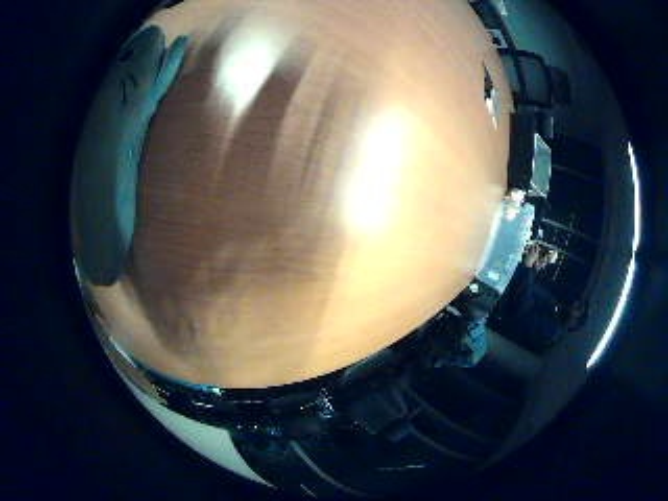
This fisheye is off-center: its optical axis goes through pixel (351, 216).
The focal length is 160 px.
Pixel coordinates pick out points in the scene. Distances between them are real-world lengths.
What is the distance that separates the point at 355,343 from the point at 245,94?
316 mm

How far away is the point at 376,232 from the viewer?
15.3 centimetres

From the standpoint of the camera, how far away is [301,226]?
0.109 metres

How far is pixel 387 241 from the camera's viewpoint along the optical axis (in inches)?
6.52

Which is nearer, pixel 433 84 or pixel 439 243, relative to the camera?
pixel 433 84

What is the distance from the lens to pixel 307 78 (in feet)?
0.264

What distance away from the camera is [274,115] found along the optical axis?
0.259ft

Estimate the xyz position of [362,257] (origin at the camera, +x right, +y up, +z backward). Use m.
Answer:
(0.009, -0.044, -0.152)

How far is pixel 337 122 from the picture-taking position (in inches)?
3.99

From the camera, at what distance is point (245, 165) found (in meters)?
0.079

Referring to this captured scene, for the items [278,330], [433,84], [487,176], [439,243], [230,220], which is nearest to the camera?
[230,220]

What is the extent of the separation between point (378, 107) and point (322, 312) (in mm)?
200

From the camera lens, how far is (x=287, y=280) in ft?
0.374

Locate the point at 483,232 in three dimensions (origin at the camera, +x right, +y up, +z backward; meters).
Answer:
(0.501, -0.074, -0.491)

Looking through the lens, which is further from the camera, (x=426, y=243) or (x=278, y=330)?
(x=426, y=243)

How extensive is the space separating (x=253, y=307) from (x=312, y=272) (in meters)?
0.060

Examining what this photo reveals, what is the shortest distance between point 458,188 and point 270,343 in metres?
0.342

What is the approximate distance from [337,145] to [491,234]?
876mm

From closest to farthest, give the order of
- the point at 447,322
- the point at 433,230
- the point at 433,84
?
1. the point at 433,84
2. the point at 433,230
3. the point at 447,322

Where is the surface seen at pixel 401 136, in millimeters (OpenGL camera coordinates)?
(47, 73, -137)

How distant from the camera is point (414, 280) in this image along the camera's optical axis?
0.773 feet

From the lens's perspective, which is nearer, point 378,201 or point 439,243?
point 378,201

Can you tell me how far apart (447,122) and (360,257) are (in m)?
0.210
